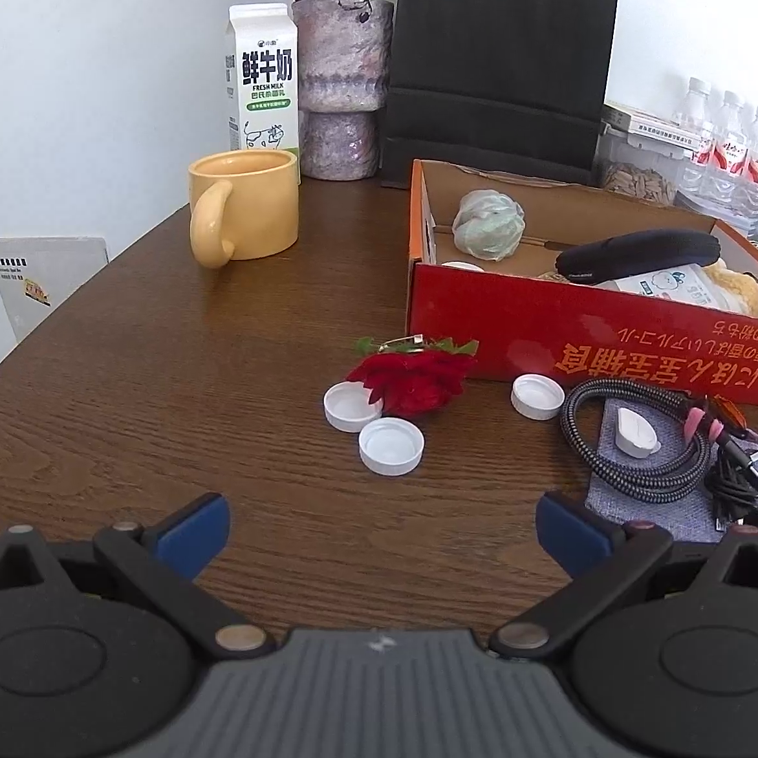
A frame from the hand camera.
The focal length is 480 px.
What depth does the camera see the red cloth flower at <412, 381> at? 0.223 m
distance from camera to the yellow mug? 0.347 m
Jaw opening for the white cap at <391, 446>? 0.030 m
